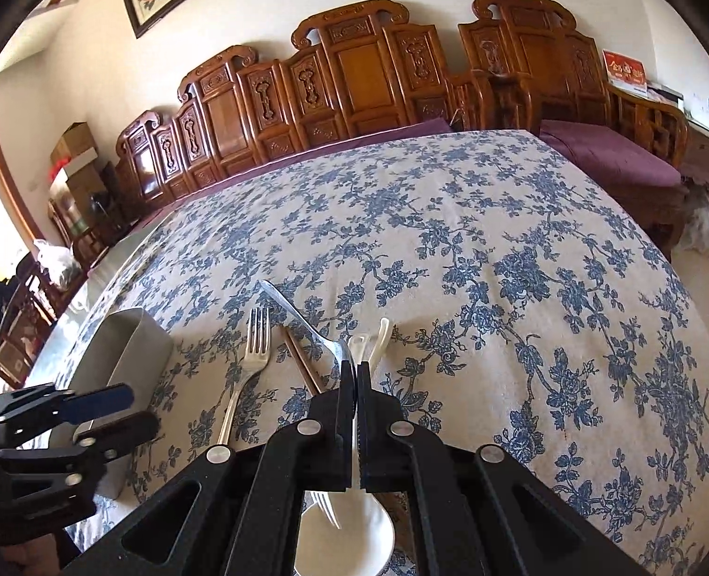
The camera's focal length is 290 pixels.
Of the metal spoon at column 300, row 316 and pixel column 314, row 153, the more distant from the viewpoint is pixel column 314, row 153.
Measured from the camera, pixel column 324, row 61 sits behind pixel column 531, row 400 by 32.2 inches.
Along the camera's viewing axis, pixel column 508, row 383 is 6.1 inches out.
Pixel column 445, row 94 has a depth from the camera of 37.5 inches.
